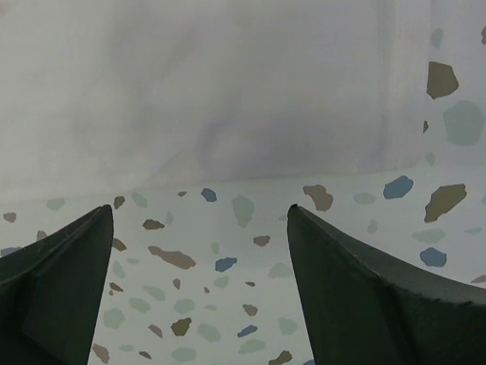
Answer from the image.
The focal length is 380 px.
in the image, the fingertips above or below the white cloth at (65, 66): below
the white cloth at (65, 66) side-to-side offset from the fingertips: 7.2 cm left
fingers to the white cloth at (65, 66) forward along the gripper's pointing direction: 8.7 cm
